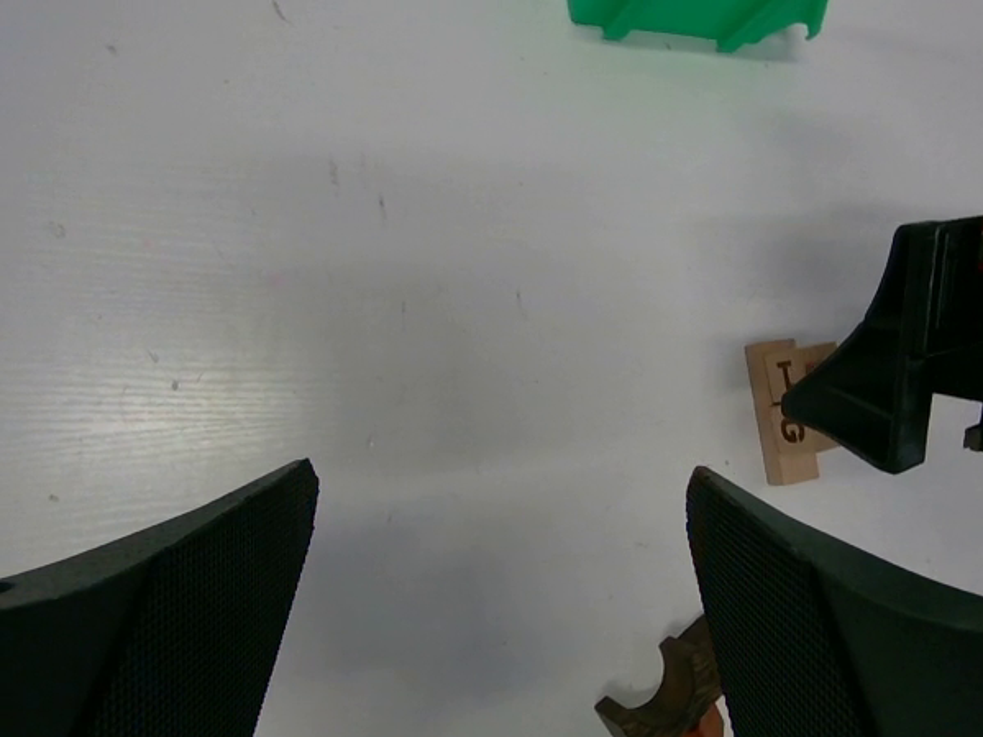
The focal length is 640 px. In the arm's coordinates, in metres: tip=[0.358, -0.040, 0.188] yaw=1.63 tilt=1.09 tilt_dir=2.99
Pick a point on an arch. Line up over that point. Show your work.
Arch: pixel (665, 723)
Going straight down, the gripper lands at: (381, 489)
Gap right in the image ≈ 0.146 m
Gap up in the image ≈ -0.118 m
Image right, in the arm's axes = (cos(yaw), sin(yaw)) = (cos(1.63), sin(1.63)) = (-0.059, 0.998)
Image up, in the arm's axes = (-sin(yaw), cos(yaw)) = (-0.998, -0.059)
Move = gap right · image right + gap up · image up = 0.146 · (-0.059, 0.998) + (-0.118) · (-0.998, -0.059) = (0.109, 0.153) m
Target = tip + move = (0.358, -0.040) + (0.109, 0.153) = (0.467, 0.113) m
Length of the move = √(0.109² + 0.153²) = 0.188 m
Lined up to begin with (within 0.02 m)? 0.188 ≥ 0.02, so no
